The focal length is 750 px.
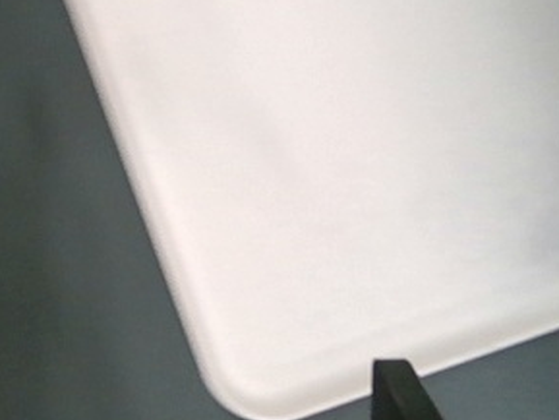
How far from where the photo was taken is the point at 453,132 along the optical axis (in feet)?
1.28

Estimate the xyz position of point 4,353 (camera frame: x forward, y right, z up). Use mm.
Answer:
(396, -147, -77)

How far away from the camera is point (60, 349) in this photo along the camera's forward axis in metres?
0.40

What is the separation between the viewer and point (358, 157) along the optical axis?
391 mm

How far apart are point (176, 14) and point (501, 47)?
16.8cm

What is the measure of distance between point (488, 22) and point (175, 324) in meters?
0.23

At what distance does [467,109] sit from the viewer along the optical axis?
39.0 cm

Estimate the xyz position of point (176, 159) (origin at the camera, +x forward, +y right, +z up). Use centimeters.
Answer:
(38.8, -5.4, 2.7)

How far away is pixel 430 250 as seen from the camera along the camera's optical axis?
397 millimetres

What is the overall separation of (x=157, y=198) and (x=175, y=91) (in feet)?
0.19

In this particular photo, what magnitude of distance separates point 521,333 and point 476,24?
0.521 ft

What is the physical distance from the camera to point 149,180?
0.39m

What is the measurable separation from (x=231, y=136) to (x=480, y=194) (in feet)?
0.43

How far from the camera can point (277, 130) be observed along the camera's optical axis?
388 mm

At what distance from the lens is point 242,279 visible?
39.6 centimetres

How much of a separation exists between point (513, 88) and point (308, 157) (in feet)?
0.36

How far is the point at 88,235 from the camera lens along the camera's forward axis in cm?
39.1

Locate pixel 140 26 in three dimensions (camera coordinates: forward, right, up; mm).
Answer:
(380, -73, 97)
